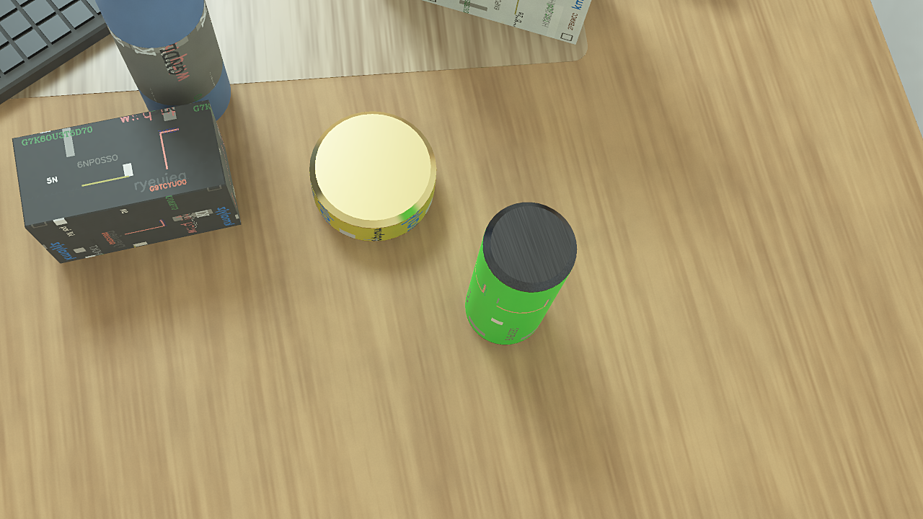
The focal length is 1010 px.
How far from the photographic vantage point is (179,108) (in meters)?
0.636

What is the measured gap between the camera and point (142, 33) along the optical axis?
1.914 ft

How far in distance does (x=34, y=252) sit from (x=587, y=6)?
0.412 meters

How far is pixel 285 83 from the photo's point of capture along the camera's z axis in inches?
28.59

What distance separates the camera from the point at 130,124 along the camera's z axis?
630 mm

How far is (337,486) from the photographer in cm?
64.1

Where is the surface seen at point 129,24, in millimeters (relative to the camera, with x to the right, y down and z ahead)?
(-189, -134, 576)

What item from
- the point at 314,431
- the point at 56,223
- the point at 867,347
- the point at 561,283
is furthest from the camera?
the point at 867,347

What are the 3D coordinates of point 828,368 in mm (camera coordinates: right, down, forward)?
(251, 75, 690)

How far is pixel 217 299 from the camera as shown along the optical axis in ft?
2.208

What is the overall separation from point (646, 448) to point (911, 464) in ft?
0.587

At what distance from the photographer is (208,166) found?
625mm

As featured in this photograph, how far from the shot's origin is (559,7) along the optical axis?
0.714m

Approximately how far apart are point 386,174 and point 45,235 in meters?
0.217

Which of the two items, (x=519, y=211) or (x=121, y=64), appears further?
(x=121, y=64)

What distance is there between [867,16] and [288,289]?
0.489m

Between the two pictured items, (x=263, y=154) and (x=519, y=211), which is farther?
(x=263, y=154)

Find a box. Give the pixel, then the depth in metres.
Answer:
(125, 182), 0.618 metres
